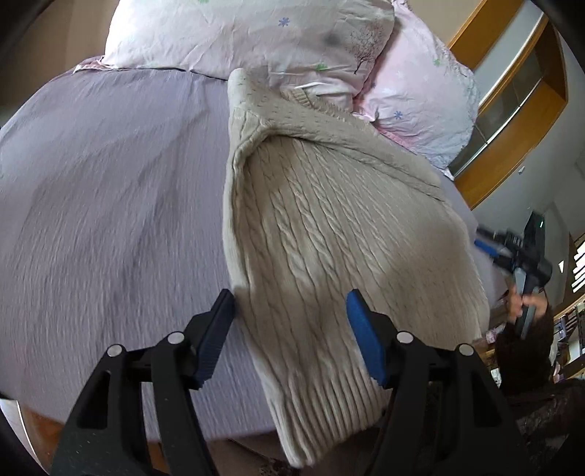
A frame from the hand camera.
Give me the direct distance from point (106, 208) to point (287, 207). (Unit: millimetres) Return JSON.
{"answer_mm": 141}

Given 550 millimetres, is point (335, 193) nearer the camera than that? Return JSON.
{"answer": true}

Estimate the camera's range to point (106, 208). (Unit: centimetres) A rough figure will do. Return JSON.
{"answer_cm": 11}

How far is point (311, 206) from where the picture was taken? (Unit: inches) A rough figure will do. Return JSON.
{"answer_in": 8}

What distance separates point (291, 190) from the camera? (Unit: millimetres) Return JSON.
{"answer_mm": 194}

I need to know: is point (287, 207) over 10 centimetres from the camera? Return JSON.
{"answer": true}

